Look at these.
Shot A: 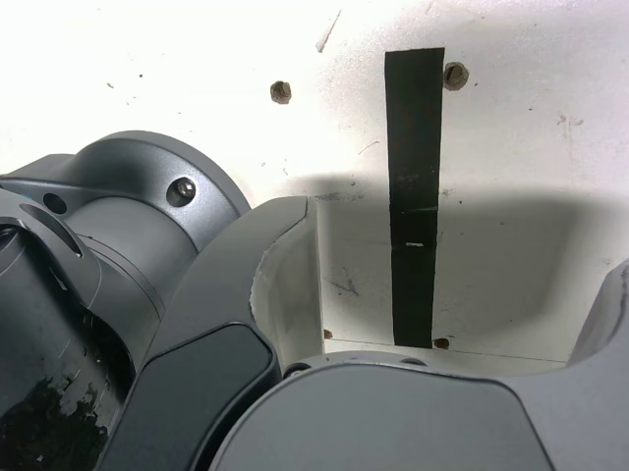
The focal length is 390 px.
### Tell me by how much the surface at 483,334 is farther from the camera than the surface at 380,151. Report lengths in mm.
about 40 millimetres

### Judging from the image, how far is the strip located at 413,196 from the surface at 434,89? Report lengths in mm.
about 44 millimetres

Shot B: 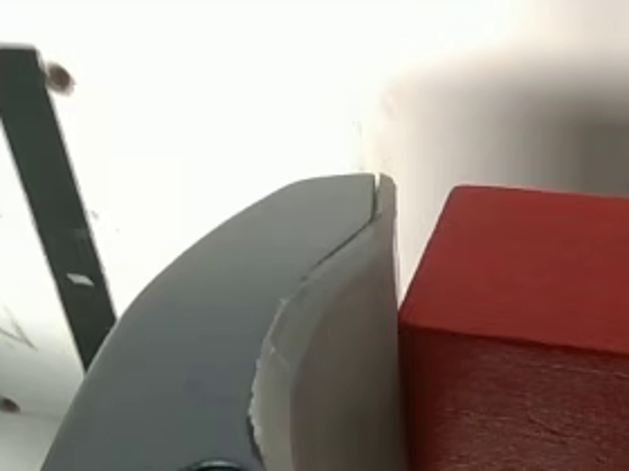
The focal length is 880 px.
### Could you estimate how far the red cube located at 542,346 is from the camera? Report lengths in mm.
about 109 millimetres

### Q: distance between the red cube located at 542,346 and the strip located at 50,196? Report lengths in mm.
about 210 millimetres

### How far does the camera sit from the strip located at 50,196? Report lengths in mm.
about 285 millimetres

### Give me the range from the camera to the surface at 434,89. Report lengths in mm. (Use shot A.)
about 137 millimetres

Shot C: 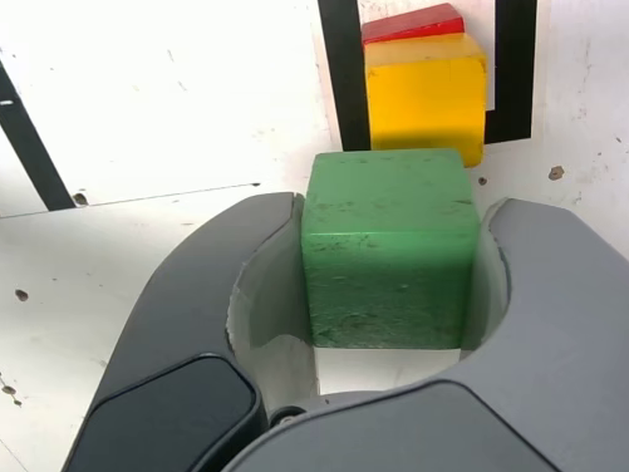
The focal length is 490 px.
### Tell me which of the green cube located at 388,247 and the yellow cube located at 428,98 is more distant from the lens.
the yellow cube

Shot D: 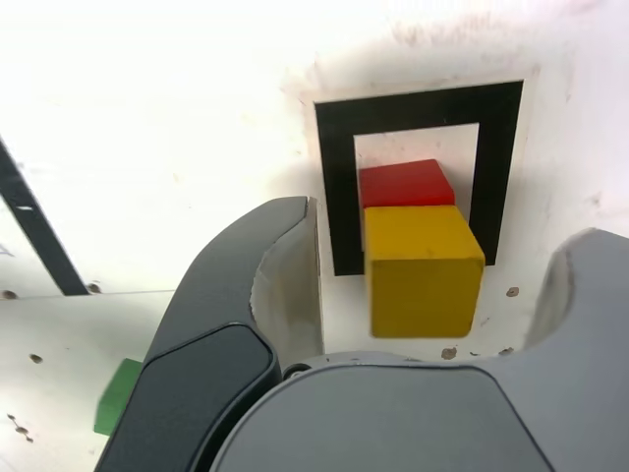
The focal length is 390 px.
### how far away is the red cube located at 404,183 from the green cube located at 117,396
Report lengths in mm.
about 247 millimetres

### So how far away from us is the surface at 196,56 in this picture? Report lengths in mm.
about 178 millimetres

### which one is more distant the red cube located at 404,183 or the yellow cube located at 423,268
the red cube

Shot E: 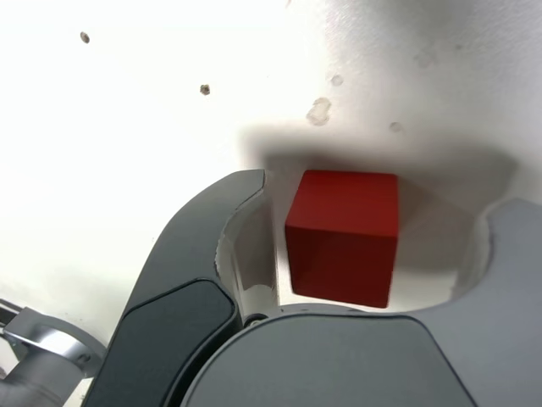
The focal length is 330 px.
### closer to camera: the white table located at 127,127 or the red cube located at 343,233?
the red cube

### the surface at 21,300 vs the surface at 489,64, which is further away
the surface at 21,300

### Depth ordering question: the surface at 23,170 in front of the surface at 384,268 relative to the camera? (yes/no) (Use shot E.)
no

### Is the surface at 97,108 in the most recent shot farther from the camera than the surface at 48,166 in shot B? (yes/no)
no

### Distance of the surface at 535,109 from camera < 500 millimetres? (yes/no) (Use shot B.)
yes

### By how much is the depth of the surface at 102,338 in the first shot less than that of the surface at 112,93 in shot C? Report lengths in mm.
130 millimetres

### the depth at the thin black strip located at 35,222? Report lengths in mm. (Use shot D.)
about 233 millimetres

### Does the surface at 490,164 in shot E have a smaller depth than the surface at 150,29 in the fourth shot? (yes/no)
yes

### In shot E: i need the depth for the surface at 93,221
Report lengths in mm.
about 226 millimetres

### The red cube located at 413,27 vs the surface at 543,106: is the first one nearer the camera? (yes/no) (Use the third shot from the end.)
yes

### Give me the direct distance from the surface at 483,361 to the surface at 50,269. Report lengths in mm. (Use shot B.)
about 219 millimetres

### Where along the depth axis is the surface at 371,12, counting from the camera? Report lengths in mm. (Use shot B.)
about 223 millimetres

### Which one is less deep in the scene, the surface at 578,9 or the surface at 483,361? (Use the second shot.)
the surface at 483,361

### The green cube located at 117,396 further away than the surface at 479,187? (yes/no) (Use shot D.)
yes

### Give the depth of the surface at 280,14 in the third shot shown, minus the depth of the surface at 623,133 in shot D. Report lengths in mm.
47 millimetres

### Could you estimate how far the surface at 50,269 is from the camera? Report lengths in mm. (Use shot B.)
about 303 millimetres

